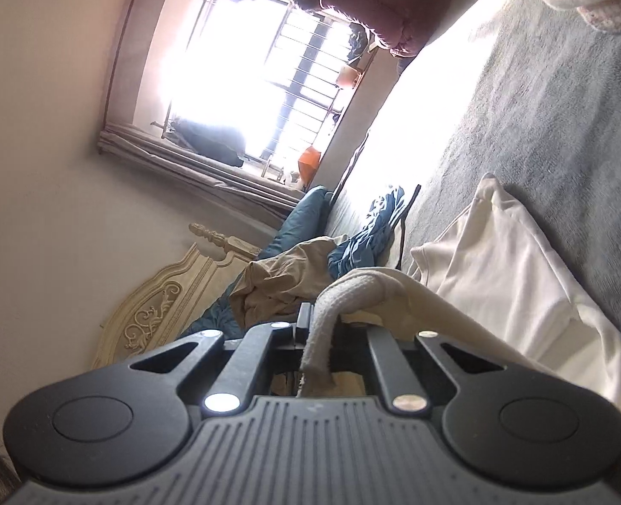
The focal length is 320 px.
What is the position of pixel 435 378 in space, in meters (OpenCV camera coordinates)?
(0.031, 0.031, 0.070)

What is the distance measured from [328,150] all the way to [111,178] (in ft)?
6.204

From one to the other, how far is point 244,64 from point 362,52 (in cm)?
132.4

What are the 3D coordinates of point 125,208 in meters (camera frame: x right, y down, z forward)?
(-1.446, -0.324, 2.171)

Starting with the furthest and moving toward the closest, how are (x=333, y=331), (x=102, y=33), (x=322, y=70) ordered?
(x=322, y=70), (x=102, y=33), (x=333, y=331)

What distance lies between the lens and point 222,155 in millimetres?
2705

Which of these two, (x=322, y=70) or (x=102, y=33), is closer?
(x=102, y=33)

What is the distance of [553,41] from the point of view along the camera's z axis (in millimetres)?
242

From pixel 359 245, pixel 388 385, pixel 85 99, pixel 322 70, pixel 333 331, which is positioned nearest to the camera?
pixel 388 385

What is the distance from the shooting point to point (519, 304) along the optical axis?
0.211m

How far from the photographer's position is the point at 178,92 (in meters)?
2.709

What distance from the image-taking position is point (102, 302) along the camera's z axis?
1.576 meters

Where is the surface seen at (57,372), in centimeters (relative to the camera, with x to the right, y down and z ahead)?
(-129.5, 63.8, 116.0)

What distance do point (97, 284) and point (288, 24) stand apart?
270.3 cm

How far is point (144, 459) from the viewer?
3.9 cm

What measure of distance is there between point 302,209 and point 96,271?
1.367m

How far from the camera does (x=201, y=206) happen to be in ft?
8.376

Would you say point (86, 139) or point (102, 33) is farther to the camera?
point (86, 139)

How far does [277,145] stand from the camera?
3.174 meters

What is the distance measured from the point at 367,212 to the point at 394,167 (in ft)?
0.499

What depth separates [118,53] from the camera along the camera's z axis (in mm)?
1992

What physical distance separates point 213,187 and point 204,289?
95.6 centimetres

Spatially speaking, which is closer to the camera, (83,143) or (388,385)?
(388,385)
